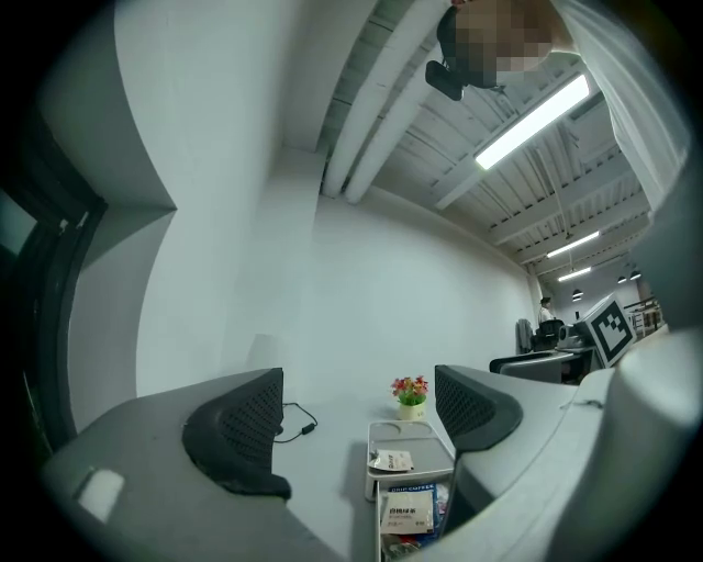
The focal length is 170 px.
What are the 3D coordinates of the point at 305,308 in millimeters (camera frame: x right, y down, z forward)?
(-350, 188, 1100)

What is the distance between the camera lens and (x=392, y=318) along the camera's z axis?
1352 mm

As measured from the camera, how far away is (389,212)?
168.9 cm

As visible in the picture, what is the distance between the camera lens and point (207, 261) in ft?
1.496

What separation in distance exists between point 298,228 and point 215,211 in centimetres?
59.8

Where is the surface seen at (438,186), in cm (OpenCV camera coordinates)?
(103.8, -121.7, 180.2)

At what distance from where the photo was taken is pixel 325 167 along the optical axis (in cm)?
133.4

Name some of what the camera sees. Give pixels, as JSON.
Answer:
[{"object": "small packet", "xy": [391, 461]}]

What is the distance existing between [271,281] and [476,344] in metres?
2.232

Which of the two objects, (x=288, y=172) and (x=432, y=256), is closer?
(x=288, y=172)

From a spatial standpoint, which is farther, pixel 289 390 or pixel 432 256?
pixel 432 256

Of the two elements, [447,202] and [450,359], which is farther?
[447,202]

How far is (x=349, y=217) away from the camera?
1.468 meters

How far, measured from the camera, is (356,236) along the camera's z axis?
1.436 m

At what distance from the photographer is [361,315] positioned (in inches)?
49.36

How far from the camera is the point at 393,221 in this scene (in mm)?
1672

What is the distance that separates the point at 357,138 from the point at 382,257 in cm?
97.2

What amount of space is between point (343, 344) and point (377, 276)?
62.7 cm
